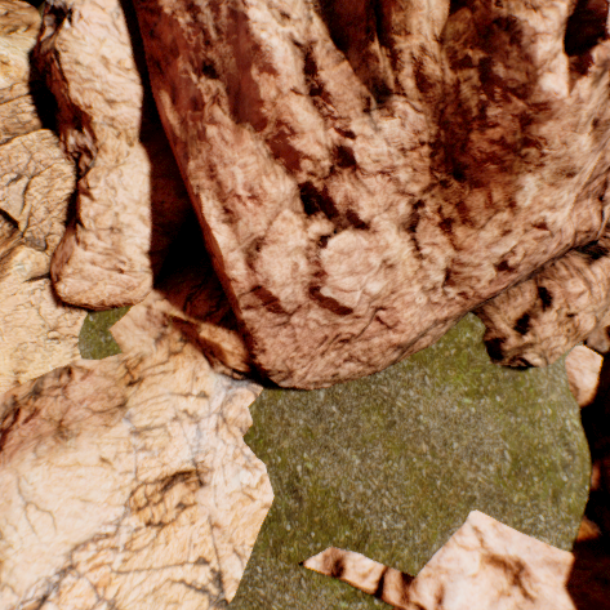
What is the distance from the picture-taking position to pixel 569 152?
4.25m

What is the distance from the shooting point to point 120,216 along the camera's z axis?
626 cm

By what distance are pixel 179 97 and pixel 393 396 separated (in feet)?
17.5

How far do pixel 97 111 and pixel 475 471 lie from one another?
778 centimetres

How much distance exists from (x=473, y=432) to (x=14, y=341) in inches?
291

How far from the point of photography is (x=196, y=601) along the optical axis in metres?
6.47

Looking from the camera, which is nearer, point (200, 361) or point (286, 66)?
point (286, 66)

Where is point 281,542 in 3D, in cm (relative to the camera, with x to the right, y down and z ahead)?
(-35, 364, 672)

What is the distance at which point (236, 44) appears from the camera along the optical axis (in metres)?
4.74

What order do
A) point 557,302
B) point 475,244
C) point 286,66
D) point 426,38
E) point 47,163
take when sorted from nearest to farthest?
point 426,38
point 286,66
point 475,244
point 557,302
point 47,163

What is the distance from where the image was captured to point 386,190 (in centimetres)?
479

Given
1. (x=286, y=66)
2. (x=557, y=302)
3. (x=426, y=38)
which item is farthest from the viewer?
(x=557, y=302)

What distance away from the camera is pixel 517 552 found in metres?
6.25

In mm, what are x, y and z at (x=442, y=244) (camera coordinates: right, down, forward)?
(1771, -790, 5178)

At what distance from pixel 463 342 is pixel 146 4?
6.69 m

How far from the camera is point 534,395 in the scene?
21.2 feet

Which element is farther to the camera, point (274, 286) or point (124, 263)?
point (124, 263)

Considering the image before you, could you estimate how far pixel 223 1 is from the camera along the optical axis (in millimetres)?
4739

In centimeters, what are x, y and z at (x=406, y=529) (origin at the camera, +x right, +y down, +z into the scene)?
(154, 333, 642)

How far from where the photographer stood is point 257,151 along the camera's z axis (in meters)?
5.02

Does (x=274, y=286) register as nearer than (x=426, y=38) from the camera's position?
No

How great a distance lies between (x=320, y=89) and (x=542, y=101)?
91.1 inches

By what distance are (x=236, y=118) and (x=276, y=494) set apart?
5.58m
